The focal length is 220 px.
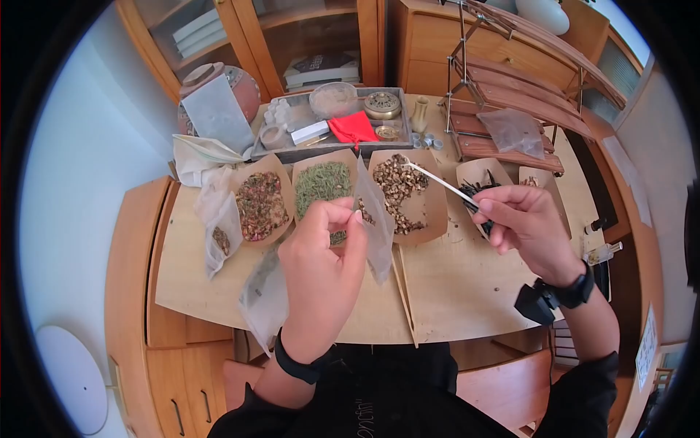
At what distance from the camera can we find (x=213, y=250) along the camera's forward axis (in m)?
0.294

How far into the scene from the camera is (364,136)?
1.254 ft

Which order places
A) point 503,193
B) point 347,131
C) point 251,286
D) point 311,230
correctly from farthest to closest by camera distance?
point 347,131, point 251,286, point 503,193, point 311,230

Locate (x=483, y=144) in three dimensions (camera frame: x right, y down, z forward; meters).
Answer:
(0.239, -0.177, 0.359)

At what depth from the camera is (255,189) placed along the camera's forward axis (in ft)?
1.236

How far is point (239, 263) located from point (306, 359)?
9.26 inches

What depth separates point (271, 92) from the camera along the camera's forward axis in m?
0.602

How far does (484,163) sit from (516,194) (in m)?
0.214

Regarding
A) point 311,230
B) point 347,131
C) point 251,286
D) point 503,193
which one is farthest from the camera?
point 347,131

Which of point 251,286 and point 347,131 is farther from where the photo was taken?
point 347,131

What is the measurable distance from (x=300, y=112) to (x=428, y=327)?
0.507m

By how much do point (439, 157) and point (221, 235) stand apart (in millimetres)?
437

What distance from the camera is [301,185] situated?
1.186 feet

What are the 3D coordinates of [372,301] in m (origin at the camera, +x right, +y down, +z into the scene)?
(0.017, 0.095, 0.319)

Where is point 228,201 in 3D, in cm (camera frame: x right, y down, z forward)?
(-21.6, -5.6, 32.0)

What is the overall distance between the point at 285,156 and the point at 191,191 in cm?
25.3

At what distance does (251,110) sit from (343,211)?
0.391m

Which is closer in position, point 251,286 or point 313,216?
point 313,216

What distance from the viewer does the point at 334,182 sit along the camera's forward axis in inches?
14.85

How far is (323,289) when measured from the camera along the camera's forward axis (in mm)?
163

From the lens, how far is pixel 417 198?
36.7cm

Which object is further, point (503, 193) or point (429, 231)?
point (429, 231)

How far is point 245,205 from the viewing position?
362mm
